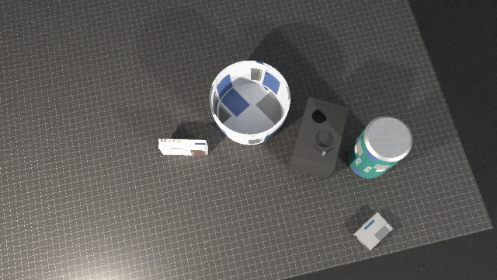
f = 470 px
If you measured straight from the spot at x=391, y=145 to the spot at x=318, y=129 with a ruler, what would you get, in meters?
Around 0.109 m
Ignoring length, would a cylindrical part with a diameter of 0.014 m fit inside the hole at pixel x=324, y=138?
Yep
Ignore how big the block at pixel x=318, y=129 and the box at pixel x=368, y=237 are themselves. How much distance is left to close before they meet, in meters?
Around 0.090 m
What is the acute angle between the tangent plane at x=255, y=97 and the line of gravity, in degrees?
Around 90 deg
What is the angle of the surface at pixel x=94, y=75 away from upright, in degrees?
Around 90 deg
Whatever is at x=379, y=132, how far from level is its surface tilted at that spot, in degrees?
Around 0 deg
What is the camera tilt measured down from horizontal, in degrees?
Around 74 deg
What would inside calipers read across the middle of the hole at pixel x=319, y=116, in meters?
Around 0.023 m
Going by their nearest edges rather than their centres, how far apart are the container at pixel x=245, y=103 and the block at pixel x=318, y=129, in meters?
Around 0.024 m
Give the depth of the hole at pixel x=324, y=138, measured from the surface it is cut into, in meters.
Around 0.005 m
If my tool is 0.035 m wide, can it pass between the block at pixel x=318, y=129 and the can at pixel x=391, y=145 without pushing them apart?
Nope
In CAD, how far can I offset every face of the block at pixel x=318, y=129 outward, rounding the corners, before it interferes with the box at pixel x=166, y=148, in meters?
Around 0.132 m
